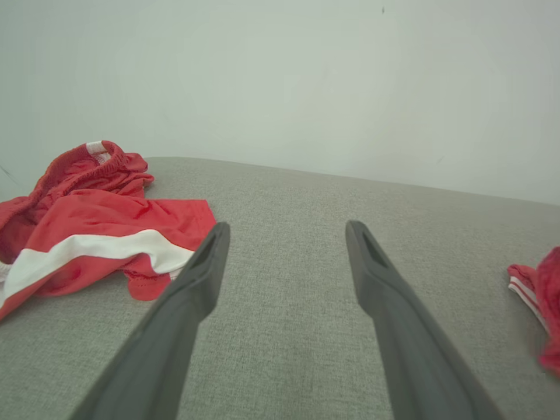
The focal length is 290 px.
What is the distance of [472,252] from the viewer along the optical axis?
0.927 feet

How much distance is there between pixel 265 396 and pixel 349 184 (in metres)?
0.32

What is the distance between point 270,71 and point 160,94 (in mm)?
239

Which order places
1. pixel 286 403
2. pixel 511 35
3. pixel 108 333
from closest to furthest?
pixel 286 403, pixel 108 333, pixel 511 35

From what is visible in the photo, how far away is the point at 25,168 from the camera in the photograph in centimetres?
72.7

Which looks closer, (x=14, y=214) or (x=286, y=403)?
(x=286, y=403)

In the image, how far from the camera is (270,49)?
0.53 meters

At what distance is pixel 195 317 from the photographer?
79 mm

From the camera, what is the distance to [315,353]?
18.5 cm

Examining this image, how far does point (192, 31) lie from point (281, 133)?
0.25 m

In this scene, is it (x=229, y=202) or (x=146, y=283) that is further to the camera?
(x=229, y=202)

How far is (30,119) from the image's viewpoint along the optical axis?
2.169 ft

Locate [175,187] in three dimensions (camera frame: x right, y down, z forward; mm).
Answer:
(-138, -30, 377)

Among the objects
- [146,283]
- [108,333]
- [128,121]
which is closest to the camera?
[108,333]

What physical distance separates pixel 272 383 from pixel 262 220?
171 mm

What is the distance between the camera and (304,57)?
1.752 ft

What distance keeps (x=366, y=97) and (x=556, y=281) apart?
450 millimetres

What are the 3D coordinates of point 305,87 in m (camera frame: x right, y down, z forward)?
(0.051, -0.240, 0.557)

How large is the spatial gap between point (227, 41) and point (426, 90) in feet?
1.27

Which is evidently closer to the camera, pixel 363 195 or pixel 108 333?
pixel 108 333

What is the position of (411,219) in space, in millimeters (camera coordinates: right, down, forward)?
(158, 11, 332)

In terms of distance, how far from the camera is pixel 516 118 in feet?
1.74

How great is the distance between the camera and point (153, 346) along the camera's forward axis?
0.06m
